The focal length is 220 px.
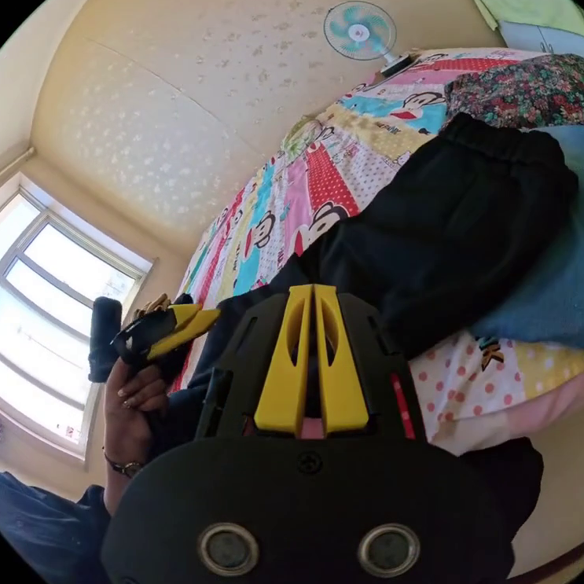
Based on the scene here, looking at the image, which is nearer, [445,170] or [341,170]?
[445,170]

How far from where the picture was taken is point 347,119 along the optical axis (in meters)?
0.719

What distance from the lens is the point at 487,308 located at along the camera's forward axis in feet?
0.419

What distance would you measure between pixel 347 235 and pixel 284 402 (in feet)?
0.893

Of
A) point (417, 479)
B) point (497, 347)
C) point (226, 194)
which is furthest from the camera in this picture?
point (226, 194)

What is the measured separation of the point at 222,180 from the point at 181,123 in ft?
1.725

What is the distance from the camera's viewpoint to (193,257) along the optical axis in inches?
61.67

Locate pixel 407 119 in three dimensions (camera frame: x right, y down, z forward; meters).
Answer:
(0.266, -0.410, 0.383)

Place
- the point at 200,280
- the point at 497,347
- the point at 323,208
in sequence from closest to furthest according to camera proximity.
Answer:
the point at 497,347
the point at 323,208
the point at 200,280

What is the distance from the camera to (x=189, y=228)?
182.3cm

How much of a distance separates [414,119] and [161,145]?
166.5 centimetres

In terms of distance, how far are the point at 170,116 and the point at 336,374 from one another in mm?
1800

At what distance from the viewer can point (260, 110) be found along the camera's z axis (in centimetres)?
109.8

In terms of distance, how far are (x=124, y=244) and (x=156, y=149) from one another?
2.862 ft

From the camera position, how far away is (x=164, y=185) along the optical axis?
4.948 feet

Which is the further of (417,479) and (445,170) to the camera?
(445,170)

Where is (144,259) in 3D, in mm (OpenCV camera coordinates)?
(-1329, -287, 1732)

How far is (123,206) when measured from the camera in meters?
1.635

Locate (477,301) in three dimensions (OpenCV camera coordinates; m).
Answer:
(0.141, 0.007, 0.131)

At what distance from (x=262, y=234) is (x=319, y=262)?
0.399 meters

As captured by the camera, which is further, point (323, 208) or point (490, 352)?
point (323, 208)

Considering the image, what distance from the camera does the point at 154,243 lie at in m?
1.846

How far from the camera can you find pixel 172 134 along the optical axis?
1.198 m
